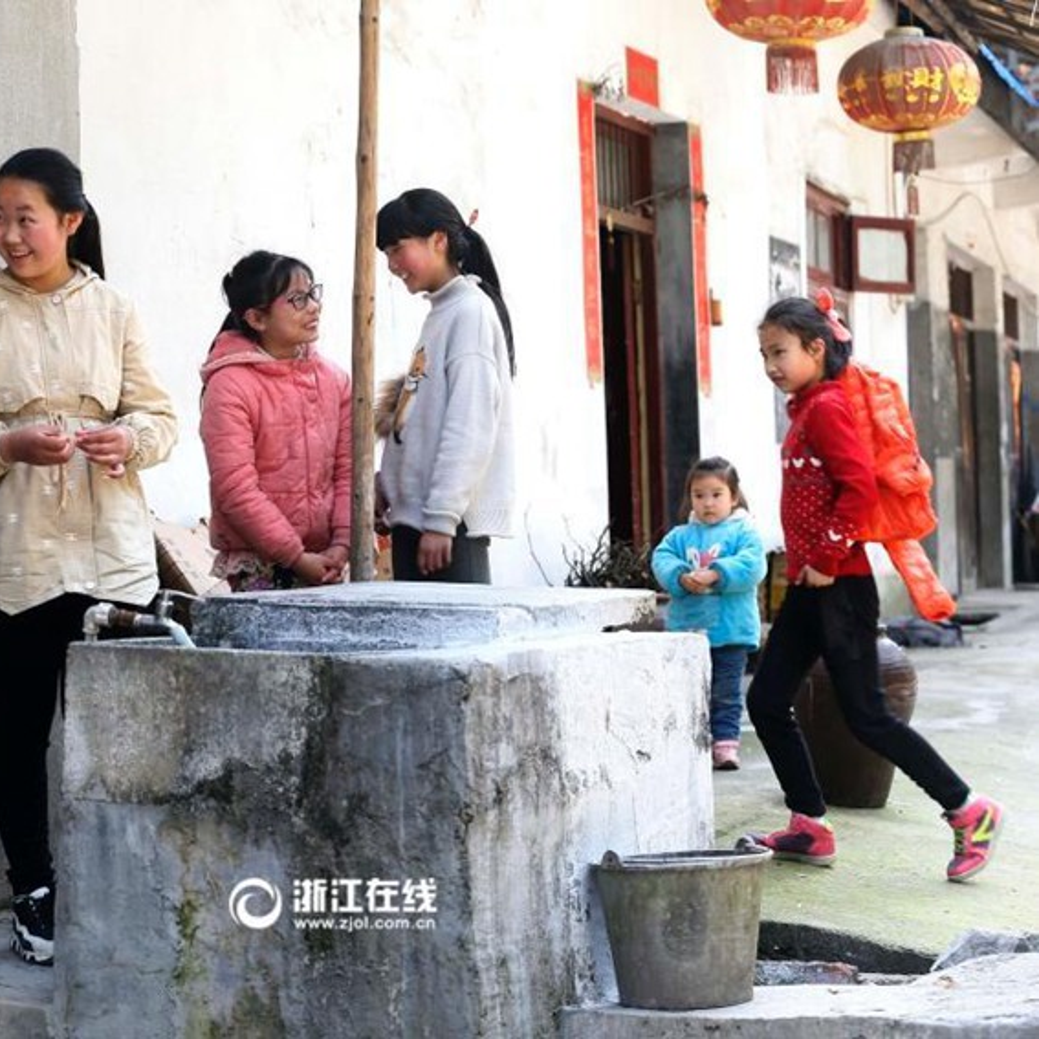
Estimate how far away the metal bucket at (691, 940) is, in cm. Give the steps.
Edges: (591, 873), (764, 873)
Real span ≈ 28.9 cm
Apparent span = 764 − 591 = 173 px
Focal length ≈ 2040 px
Distance = focal length × real span ÷ apparent span = 2040 × 28.9 ÷ 173 = 340.8 cm
